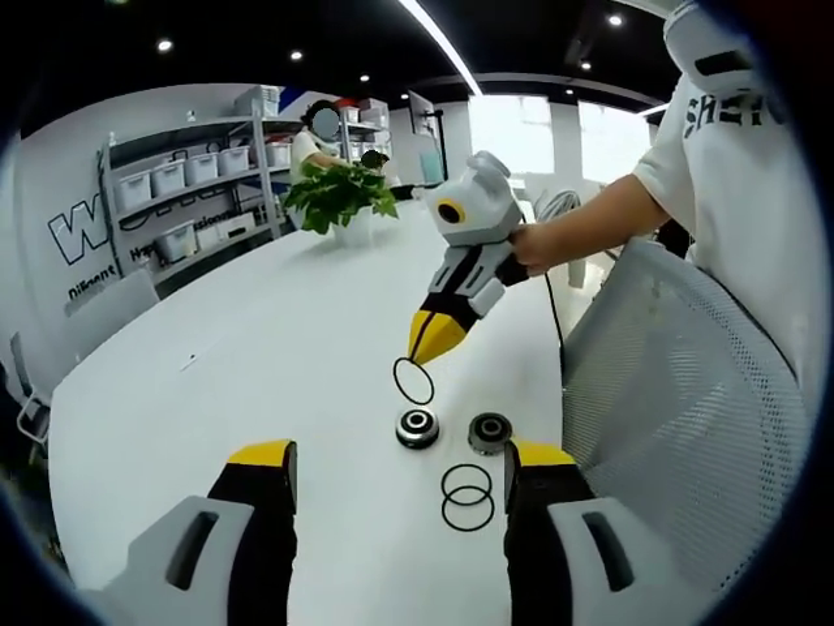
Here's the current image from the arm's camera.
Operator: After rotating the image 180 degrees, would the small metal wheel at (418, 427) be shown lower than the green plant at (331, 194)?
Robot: no
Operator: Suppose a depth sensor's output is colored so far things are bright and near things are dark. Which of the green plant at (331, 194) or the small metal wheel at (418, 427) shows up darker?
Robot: the small metal wheel
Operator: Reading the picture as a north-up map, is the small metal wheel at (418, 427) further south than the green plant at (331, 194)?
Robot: yes
